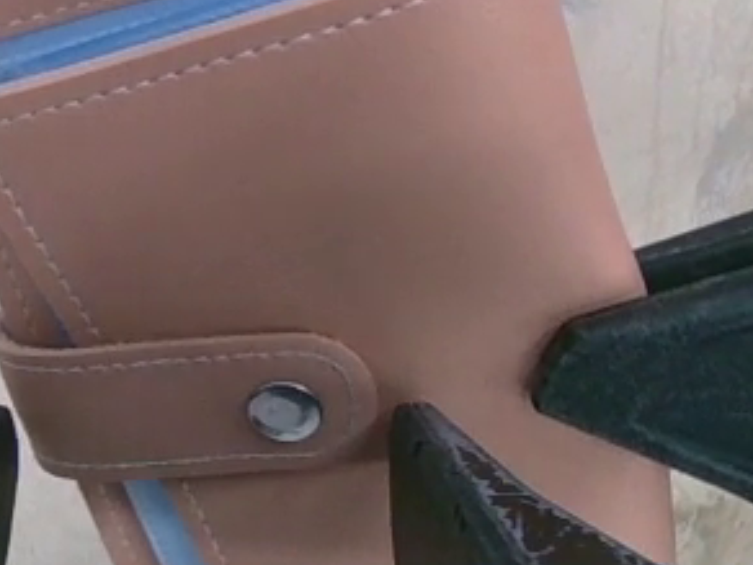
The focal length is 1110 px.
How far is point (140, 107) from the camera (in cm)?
12.4
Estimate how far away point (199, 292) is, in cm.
13.5
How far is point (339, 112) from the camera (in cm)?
12.3
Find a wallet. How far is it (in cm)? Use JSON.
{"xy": [259, 117], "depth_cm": 12.4}
